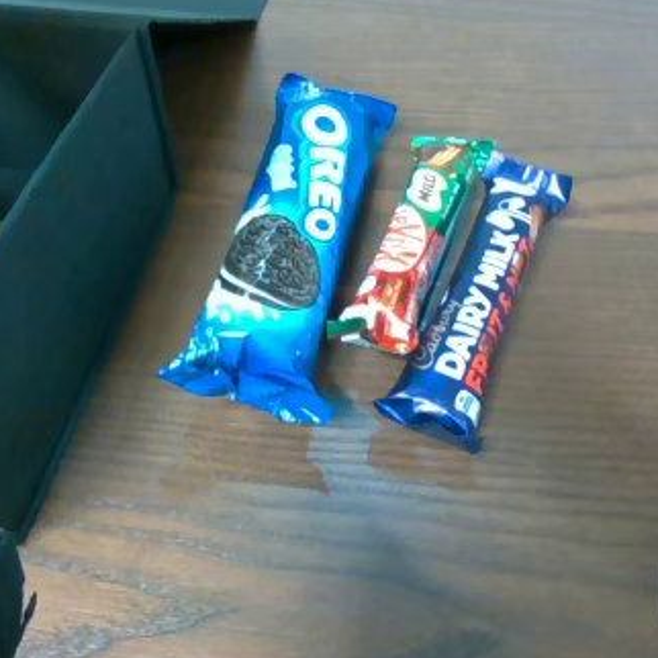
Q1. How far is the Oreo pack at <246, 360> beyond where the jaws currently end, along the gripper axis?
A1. 11.9 centimetres.

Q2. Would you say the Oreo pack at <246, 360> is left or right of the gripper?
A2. Left.

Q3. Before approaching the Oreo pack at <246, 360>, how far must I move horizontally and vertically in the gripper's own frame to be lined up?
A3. 2.9 centimetres to the left, 2.4 centimetres down.

